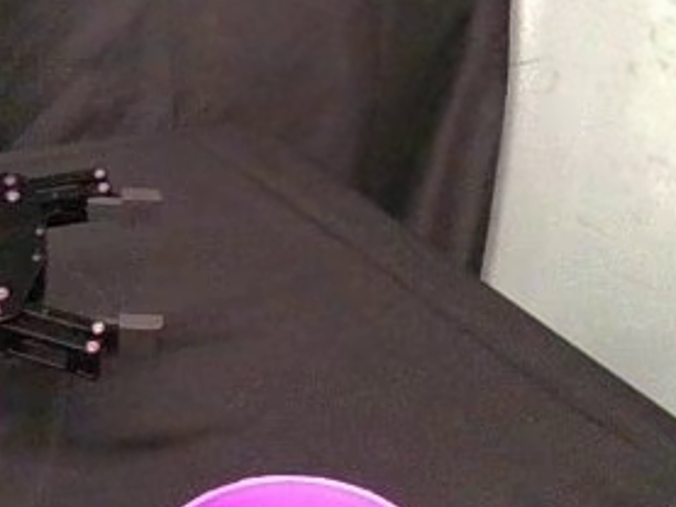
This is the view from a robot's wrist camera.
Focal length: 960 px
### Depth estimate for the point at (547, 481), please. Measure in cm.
46.1

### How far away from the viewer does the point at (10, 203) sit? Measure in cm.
41.1

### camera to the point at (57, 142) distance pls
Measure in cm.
83.9

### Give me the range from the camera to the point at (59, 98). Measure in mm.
829

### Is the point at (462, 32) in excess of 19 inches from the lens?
Yes.

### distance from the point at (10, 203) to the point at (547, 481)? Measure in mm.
279

